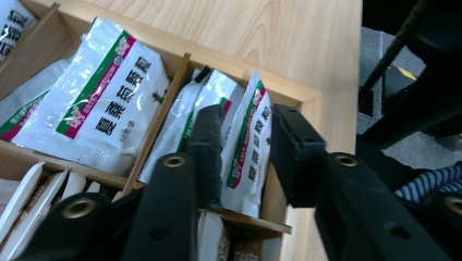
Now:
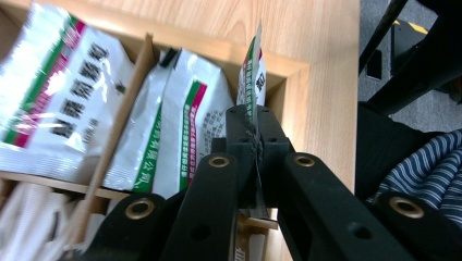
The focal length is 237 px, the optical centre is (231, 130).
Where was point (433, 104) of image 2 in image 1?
[419, 145]
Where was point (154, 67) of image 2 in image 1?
[189, 81]
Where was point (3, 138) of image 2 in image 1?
[57, 128]
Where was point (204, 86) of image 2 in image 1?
[229, 102]
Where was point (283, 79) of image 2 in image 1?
[299, 103]
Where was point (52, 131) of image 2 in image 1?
[96, 127]
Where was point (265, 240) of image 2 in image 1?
[280, 245]
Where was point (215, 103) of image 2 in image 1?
[236, 120]
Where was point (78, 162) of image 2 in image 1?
[115, 157]
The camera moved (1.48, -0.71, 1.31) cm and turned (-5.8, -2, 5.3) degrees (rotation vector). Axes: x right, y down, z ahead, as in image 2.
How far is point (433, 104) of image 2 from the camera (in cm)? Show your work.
In image 1: (419, 145)
Lens distortion: small
With the camera's turn undone = (419, 145) rotated by (5.8, 2, -5.3) degrees = (433, 103)
Disparity in y = 103 − 104 = -1 px, too small to triangulate
Depth ≈ 110.3 cm
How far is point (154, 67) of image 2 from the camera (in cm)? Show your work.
In image 1: (189, 81)
Lens distortion: small
With the camera's turn undone = (189, 81) rotated by (5.8, 2, -5.3) degrees = (191, 60)
Disparity in x = 191 − 154 = 37 px
Pixels from centre = 191 − 231 = -40 px
Depth = (focal length × move right − pixels from centre × move ahead) ÷ disparity = (237 × 1.48 − (-40) × 1.31) ÷ 37 = (350.76 − (-52.4)) ÷ 37 = 403.16 ÷ 37 = 10.9 cm
